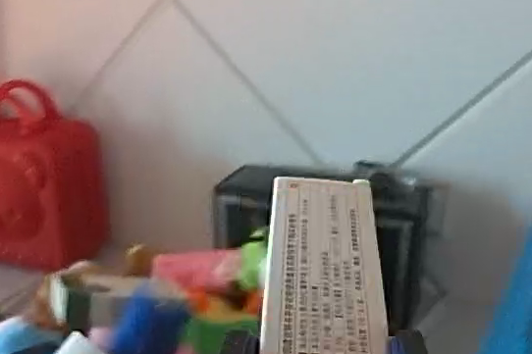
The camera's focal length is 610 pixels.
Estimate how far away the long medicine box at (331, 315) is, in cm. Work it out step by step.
True size ≈ 2.5 cm
Edge pixels: (261, 312), (387, 318)
Size in the image = sqrt((387 - 261)^2 + (318 - 312)^2) = 126 px
Depth = focal length * true size / size in the image = 610 * 2.5 / 126 = 12.1 cm
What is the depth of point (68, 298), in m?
0.525
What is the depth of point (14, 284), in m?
0.820
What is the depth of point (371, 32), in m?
0.775
